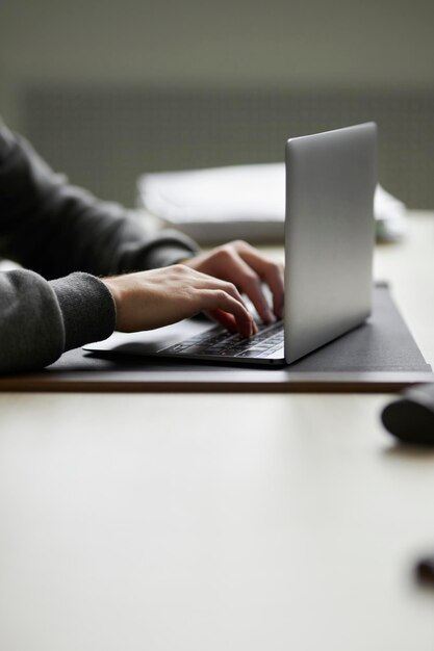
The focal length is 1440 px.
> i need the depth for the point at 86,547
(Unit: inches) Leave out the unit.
39.5
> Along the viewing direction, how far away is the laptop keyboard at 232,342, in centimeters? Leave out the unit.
141.9
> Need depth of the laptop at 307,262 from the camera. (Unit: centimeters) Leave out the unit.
136.2
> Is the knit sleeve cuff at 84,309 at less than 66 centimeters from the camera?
No
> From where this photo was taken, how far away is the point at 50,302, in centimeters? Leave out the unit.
132.8
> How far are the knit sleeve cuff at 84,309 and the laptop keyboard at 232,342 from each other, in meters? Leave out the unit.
0.155
